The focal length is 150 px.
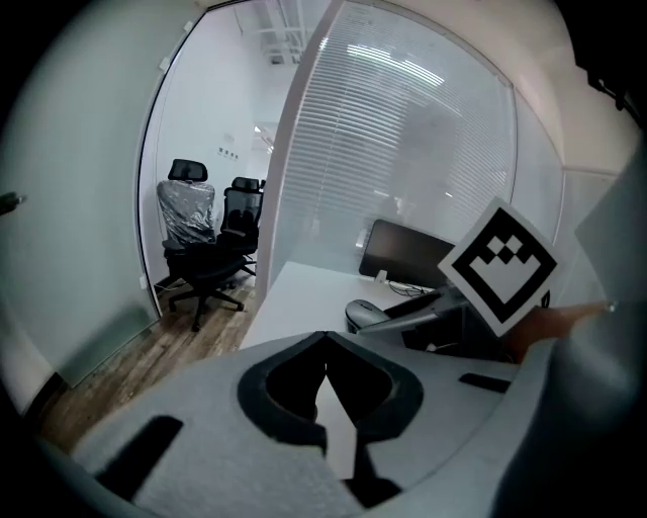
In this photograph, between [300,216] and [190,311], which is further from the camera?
[190,311]

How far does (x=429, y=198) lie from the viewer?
1.814 feet

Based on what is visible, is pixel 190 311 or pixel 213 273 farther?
pixel 190 311

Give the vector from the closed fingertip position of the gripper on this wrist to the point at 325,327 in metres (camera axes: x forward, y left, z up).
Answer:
(0.219, 0.004, -0.103)

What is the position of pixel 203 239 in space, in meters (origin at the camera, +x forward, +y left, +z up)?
(1.109, 1.029, 0.168)

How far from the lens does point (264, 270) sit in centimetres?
63.8

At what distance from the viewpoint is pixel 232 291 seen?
1.406 metres

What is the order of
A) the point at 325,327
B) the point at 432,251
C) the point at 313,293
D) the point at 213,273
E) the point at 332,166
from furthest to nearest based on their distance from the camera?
the point at 213,273 > the point at 432,251 > the point at 332,166 > the point at 313,293 > the point at 325,327

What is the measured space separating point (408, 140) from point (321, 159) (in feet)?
1.218

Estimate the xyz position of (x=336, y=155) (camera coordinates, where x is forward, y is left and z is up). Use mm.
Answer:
(510, -49, 392)

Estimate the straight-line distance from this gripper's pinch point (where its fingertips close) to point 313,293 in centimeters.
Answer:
34.2

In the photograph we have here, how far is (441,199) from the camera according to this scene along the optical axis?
1.809 ft

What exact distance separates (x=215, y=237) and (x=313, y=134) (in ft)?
4.200

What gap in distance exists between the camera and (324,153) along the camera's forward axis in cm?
50.8

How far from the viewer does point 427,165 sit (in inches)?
19.99

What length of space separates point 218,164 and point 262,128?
1.273 meters

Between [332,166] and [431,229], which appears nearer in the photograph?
[332,166]

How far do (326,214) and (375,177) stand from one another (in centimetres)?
24.6

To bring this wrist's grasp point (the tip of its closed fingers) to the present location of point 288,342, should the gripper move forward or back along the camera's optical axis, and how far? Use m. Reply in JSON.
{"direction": "back", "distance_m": 0.022}

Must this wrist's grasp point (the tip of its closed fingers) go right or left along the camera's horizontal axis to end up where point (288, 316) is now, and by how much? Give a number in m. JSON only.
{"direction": "left", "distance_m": 0.088}

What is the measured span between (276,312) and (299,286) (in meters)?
0.137

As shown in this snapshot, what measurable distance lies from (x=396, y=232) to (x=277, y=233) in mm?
477

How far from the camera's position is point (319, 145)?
1.630 ft

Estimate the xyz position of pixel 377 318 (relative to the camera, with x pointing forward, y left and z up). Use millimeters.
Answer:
(172, -66, -72)

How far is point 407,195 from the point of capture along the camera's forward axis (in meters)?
0.553

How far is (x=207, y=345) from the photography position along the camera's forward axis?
0.817 meters

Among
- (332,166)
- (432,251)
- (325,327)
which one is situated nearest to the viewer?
(325,327)
